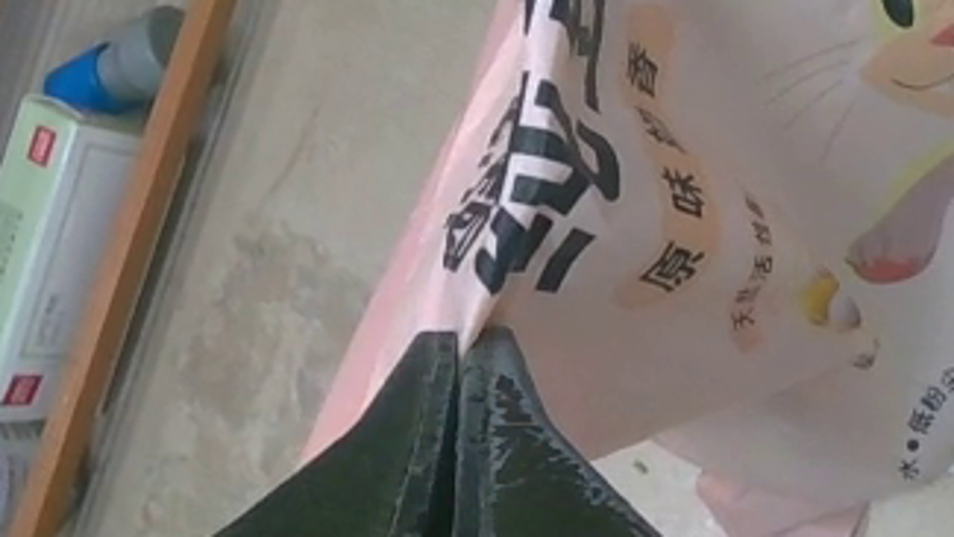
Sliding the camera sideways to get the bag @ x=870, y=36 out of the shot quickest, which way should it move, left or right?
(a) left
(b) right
a

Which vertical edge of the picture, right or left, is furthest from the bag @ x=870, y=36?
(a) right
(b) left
b

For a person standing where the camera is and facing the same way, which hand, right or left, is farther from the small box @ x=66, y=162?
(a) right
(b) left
a

